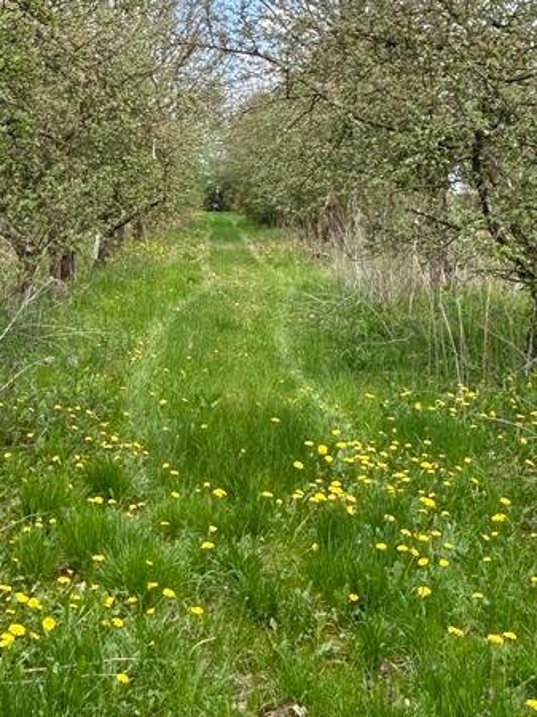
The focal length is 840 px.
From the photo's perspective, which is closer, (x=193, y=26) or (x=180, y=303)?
(x=180, y=303)

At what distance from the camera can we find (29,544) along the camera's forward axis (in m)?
3.95

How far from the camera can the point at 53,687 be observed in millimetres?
2966

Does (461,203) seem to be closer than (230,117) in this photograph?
Yes

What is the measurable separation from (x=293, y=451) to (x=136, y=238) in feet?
44.6

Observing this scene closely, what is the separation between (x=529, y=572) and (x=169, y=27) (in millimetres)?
10651

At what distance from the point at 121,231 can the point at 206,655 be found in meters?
12.5

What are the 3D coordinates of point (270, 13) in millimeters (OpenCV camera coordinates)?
(29, -4564, 10442)

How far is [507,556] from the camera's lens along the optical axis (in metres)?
4.23

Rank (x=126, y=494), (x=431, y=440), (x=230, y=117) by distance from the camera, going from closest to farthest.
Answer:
1. (x=126, y=494)
2. (x=431, y=440)
3. (x=230, y=117)

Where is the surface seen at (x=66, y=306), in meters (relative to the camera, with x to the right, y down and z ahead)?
(-2.40, -0.65, 9.92)

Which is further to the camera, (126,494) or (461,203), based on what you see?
(461,203)

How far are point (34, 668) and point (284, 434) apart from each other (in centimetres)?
272

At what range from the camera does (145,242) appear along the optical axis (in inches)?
711

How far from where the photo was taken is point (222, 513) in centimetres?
454

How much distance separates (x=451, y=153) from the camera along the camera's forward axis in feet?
20.0

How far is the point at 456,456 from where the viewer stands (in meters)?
5.47

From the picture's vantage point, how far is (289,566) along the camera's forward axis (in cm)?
415

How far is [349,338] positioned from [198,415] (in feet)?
11.2

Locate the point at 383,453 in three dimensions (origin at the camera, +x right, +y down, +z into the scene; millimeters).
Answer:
(706, 541, 5453)

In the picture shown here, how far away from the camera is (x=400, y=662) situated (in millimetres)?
3503

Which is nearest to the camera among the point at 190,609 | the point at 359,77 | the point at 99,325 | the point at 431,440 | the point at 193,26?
the point at 190,609

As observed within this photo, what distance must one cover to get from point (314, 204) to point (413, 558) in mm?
8302
